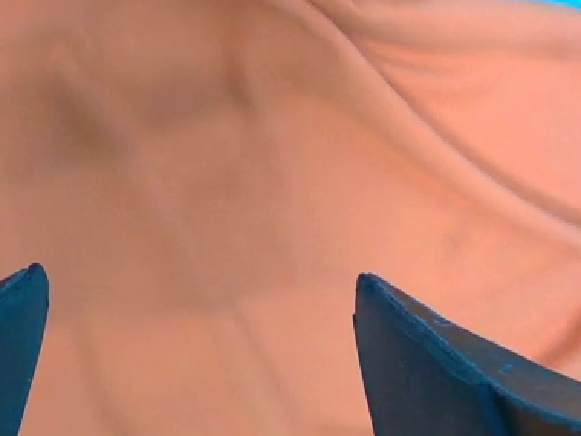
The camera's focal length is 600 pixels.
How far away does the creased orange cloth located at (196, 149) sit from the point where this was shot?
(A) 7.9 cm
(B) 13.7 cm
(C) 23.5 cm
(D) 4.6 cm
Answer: C
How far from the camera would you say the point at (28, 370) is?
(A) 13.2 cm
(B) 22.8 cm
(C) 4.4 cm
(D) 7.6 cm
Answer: A
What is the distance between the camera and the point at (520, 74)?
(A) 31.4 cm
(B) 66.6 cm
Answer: A
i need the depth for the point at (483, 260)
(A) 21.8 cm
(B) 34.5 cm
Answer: B
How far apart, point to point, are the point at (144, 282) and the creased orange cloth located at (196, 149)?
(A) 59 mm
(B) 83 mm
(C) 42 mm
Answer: A
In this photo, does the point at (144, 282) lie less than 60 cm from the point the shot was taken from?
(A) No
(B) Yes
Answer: B
